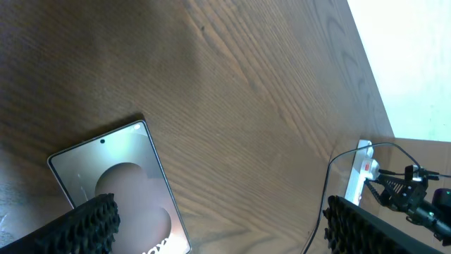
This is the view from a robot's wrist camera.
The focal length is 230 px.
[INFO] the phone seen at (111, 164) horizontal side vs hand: left
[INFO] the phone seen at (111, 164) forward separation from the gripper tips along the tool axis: 8.7 cm
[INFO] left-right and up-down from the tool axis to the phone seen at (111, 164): 9.6 cm to the left, 4.0 cm down
